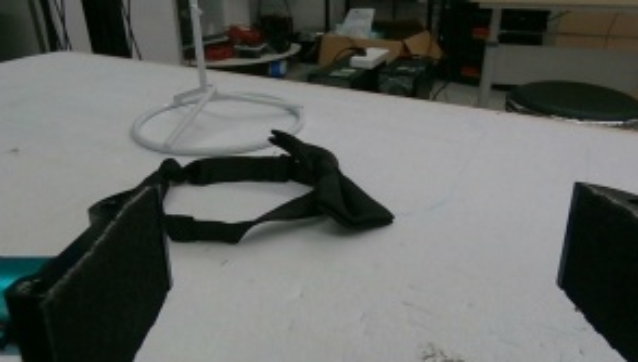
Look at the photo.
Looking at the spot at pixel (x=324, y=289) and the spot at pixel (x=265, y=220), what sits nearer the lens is the spot at pixel (x=324, y=289).
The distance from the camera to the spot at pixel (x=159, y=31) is 2.262 m.
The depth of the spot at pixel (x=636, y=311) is 0.079 m.
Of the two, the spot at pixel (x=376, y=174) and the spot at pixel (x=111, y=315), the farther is the spot at pixel (x=376, y=174).
